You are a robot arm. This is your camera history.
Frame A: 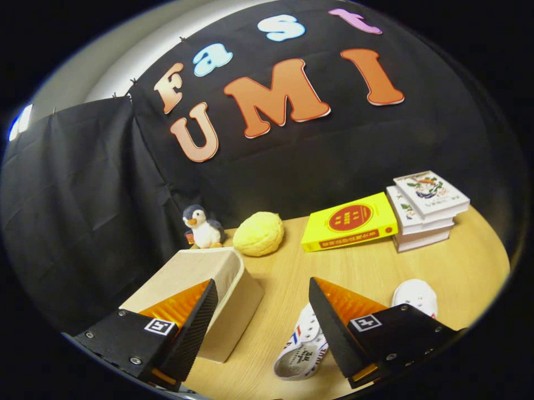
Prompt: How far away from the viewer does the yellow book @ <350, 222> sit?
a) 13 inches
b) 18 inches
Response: b)

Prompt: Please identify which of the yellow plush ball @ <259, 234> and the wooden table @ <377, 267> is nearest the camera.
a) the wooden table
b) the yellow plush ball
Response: a)

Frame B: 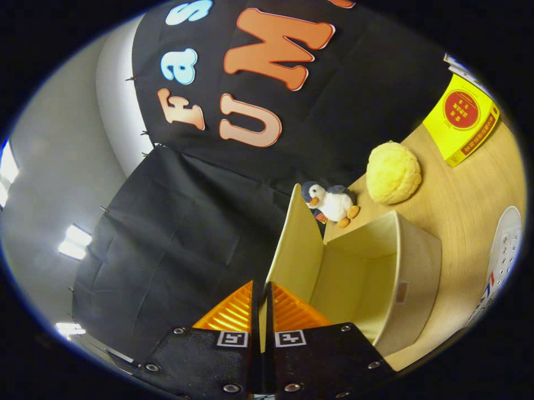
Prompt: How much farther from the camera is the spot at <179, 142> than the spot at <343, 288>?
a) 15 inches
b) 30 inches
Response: b)

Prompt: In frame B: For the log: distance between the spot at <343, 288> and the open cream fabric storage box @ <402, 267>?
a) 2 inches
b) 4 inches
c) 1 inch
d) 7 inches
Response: d)

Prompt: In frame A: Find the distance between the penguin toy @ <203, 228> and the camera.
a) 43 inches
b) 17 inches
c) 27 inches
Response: c)

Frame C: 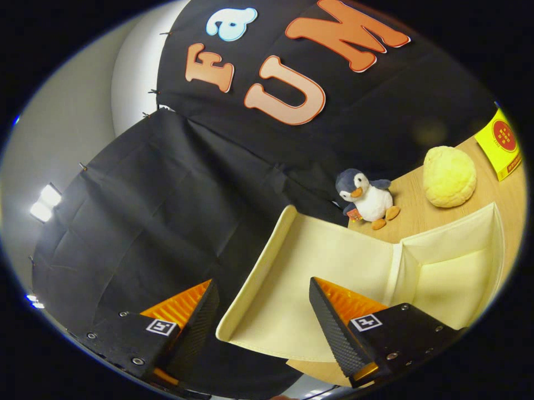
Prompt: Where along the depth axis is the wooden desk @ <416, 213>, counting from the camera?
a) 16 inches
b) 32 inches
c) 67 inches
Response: a)

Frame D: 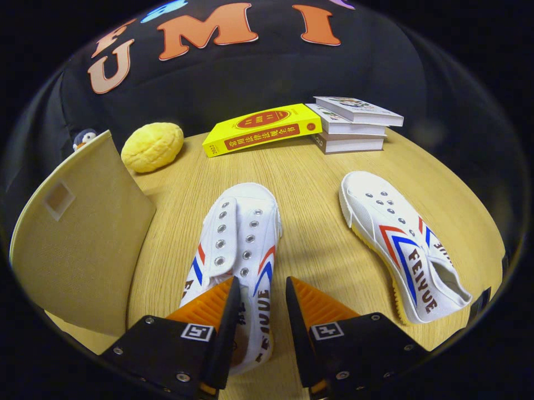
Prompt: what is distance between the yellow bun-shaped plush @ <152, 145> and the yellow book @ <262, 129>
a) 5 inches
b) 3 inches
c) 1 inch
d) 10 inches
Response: d)

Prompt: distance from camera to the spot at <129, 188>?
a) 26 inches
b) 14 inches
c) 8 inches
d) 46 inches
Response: c)

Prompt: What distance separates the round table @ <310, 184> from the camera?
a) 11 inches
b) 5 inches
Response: a)

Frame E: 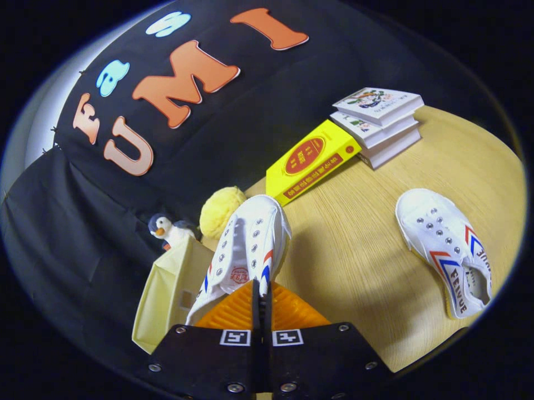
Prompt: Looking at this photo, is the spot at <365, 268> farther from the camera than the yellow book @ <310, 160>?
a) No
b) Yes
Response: a)

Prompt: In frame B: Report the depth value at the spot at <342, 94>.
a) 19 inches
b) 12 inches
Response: a)

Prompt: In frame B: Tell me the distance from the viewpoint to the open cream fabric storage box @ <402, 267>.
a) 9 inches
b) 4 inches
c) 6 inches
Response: c)

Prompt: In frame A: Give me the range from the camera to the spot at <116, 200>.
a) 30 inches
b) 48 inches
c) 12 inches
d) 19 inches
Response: a)

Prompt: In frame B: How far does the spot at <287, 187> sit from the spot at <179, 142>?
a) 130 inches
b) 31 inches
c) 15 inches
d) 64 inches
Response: b)

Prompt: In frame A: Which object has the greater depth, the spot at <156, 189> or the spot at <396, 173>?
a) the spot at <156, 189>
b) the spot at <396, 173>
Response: a)

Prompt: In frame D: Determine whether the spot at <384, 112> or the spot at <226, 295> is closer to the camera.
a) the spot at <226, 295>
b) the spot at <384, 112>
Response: a)

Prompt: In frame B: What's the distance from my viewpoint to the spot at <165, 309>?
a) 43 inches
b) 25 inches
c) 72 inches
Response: b)

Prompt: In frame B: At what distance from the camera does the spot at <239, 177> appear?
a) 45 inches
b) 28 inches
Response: a)

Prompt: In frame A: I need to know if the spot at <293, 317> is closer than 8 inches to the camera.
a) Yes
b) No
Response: b)

